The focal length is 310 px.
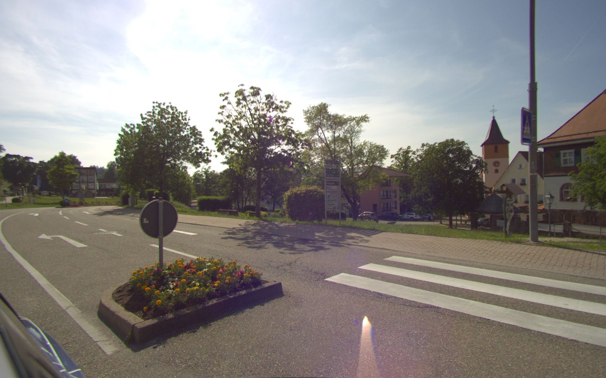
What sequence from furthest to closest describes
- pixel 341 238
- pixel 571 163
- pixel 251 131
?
pixel 571 163 > pixel 251 131 > pixel 341 238

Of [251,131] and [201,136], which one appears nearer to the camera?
[251,131]

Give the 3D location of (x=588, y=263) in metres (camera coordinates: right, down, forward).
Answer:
(5.67, 1.45, 6.15)

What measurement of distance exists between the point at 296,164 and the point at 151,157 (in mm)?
22038

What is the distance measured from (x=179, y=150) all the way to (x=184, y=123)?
6.54m

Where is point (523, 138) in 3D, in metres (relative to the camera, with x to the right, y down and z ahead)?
(5.05, -1.08, 7.07)

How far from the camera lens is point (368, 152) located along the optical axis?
4764 cm

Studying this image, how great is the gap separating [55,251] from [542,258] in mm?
11855

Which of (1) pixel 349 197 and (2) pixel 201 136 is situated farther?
(1) pixel 349 197

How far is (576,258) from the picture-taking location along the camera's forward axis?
21.2ft

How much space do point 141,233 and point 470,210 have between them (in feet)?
115

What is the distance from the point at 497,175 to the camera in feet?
251

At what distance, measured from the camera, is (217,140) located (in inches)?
631

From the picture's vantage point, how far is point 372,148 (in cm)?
4726

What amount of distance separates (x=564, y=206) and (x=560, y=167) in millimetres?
4184

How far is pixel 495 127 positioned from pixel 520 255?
8519 cm

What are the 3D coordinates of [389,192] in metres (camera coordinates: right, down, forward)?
(21.93, 1.00, 76.05)

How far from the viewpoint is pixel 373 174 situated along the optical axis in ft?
142

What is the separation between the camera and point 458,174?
3783 centimetres

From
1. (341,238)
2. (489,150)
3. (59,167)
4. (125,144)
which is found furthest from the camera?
(489,150)

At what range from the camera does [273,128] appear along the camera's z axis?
46.0ft

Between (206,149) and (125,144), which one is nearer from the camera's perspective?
(125,144)

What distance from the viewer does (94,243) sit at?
9.71 m
